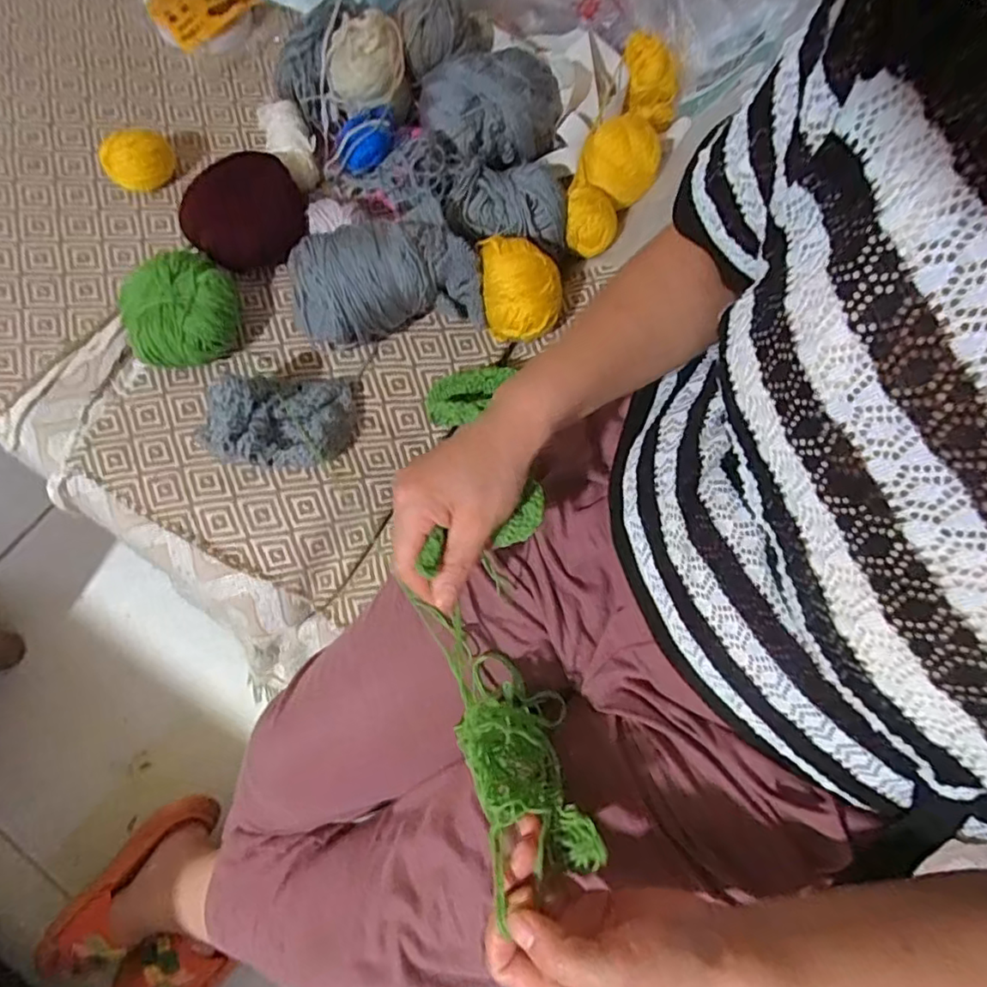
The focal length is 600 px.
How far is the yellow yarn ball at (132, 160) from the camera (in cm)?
56.4
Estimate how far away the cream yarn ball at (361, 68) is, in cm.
57.0
